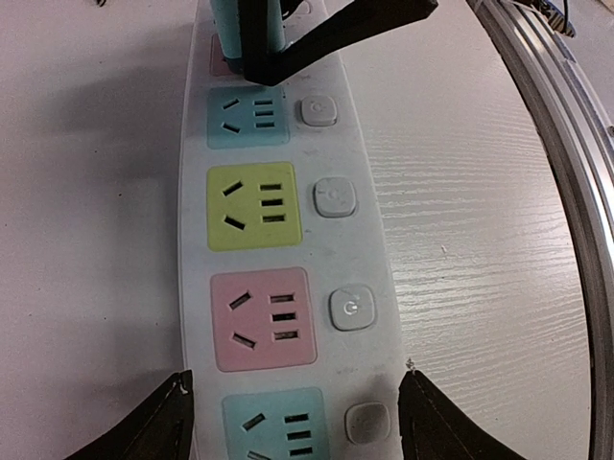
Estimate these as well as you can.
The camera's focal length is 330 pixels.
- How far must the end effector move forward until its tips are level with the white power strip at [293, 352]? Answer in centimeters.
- 1.3cm
